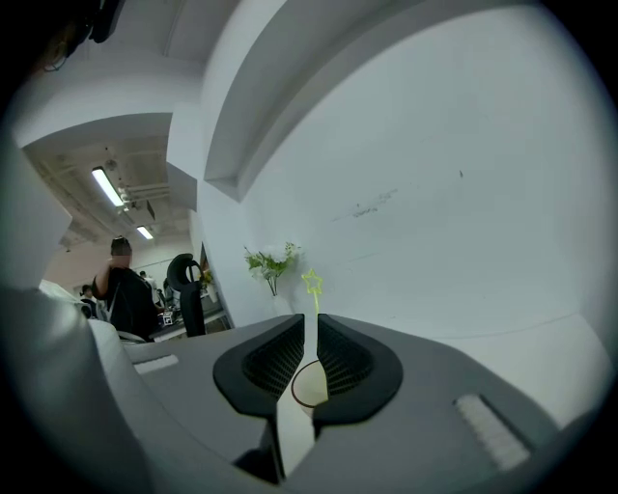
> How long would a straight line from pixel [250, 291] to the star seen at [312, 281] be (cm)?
37.6cm
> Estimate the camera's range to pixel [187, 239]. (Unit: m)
4.098m
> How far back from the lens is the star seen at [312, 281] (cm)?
39.5cm
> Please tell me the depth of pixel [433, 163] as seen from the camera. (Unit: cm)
16.9cm
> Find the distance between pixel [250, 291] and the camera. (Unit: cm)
61.9cm
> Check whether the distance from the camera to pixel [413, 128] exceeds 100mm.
Yes
